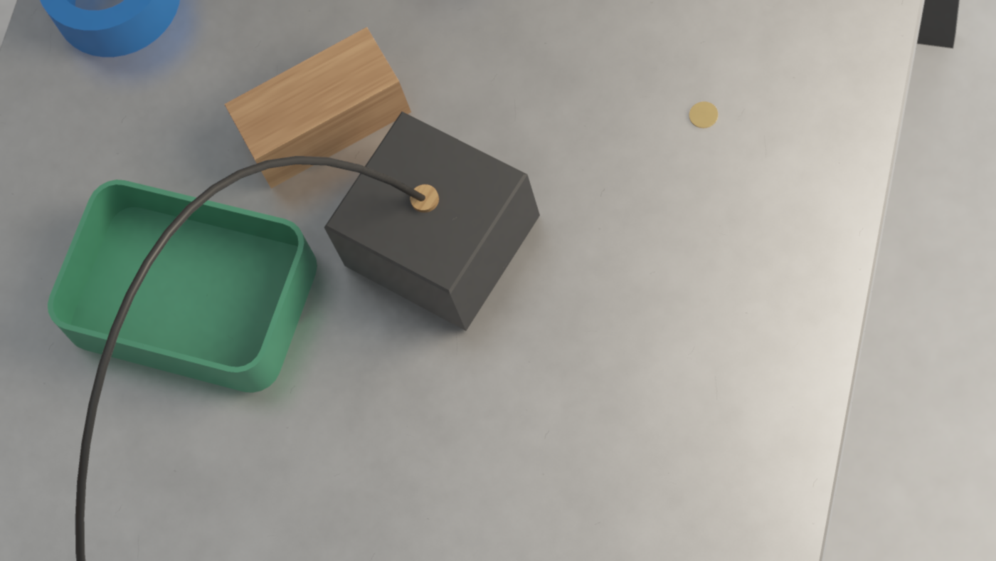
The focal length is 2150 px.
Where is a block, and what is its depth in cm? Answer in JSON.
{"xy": [319, 105], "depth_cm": 174.1}
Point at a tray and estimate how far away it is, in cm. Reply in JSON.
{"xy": [192, 291], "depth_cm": 175.4}
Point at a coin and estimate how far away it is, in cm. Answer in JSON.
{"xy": [703, 114], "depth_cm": 175.0}
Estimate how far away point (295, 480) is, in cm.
168.2
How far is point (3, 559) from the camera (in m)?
1.692
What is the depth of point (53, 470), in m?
1.715
